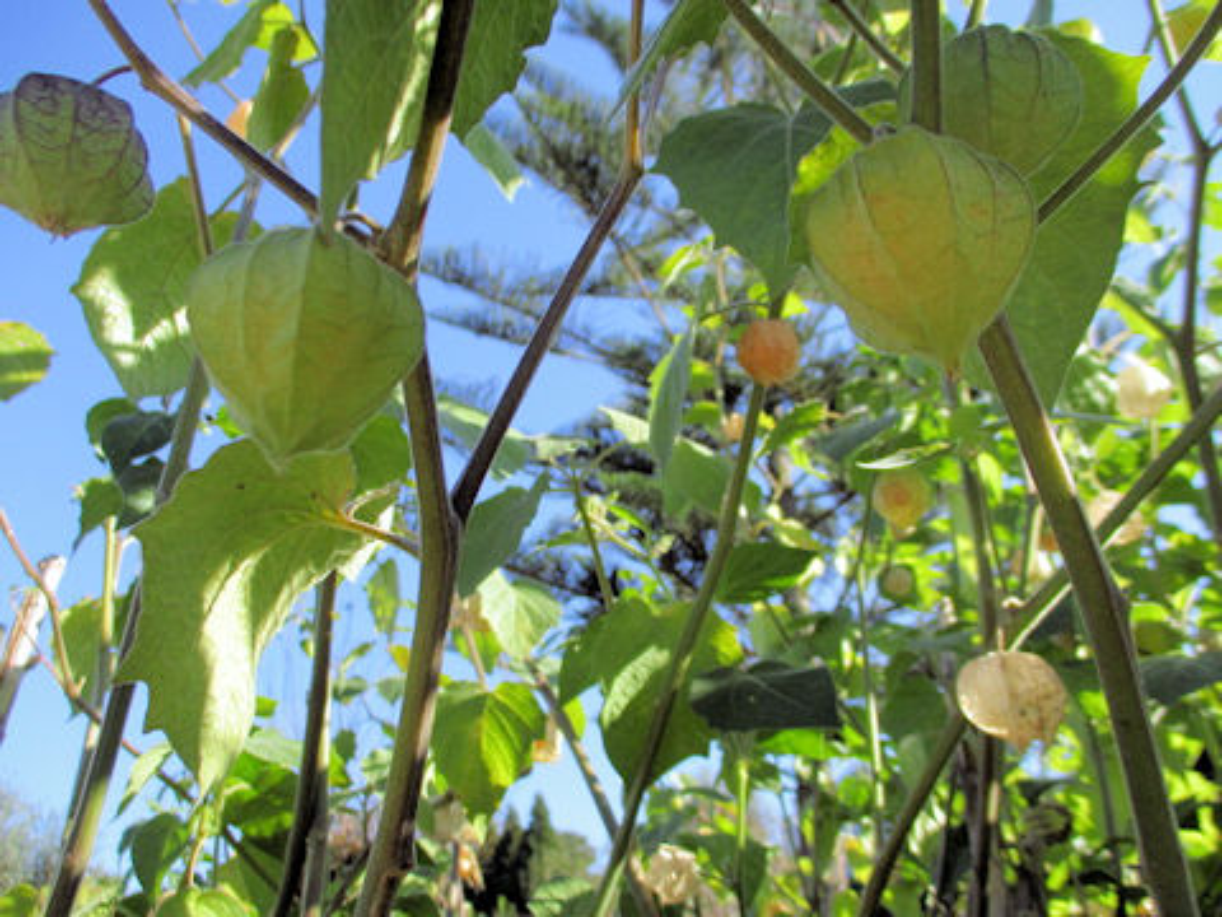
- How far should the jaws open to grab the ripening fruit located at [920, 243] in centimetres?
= 3.4
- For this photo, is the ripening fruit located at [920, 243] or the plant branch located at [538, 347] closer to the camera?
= ripening fruit
